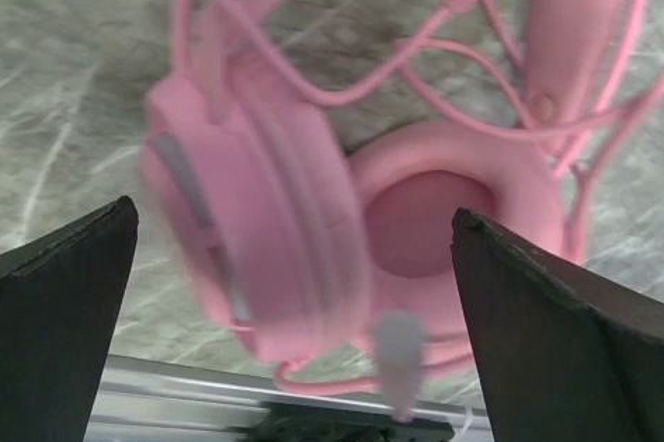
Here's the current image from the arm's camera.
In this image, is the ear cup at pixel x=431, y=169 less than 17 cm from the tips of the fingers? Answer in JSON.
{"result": true}

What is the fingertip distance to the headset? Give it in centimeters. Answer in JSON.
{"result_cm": 1.0}

